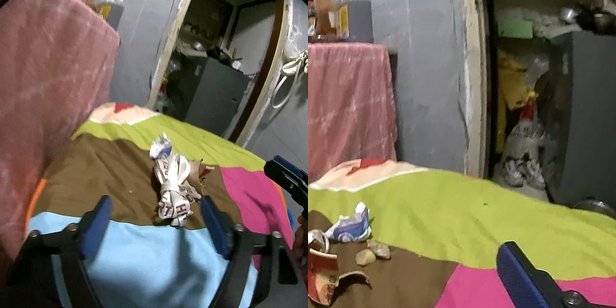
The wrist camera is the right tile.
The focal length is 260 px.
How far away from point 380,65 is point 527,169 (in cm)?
112.0

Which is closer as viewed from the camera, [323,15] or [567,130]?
[323,15]

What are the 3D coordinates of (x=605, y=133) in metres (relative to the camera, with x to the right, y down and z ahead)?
(0.624, -0.093, 0.973)

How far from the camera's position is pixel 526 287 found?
8.5 centimetres

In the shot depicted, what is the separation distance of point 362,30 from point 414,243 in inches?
21.58

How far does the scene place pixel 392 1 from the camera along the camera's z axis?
25.48 inches

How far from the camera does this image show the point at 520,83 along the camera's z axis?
1575 millimetres

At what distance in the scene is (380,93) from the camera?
0.608 metres

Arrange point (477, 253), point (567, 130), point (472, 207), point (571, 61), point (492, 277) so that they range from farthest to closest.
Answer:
point (567, 130) > point (571, 61) > point (472, 207) > point (477, 253) > point (492, 277)

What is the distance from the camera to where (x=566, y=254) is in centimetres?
22.5

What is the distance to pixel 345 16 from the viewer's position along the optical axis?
1.745ft

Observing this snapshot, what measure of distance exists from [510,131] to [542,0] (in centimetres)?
102.4

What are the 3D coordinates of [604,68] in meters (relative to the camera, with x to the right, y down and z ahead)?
(0.600, -0.343, 0.894)

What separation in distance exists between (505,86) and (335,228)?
1472 millimetres

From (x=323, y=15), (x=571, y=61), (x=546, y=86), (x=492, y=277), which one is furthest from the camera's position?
(x=546, y=86)

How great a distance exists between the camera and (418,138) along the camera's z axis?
77.8 centimetres

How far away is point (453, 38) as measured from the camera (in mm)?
663

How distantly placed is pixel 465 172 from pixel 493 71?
756mm

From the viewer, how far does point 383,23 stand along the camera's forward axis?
67.6 cm

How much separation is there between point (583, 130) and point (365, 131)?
85.6 cm

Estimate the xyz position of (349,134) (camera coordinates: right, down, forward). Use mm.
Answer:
(-232, -43, 496)

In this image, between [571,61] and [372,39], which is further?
[571,61]

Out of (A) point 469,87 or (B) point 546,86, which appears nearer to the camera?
(A) point 469,87
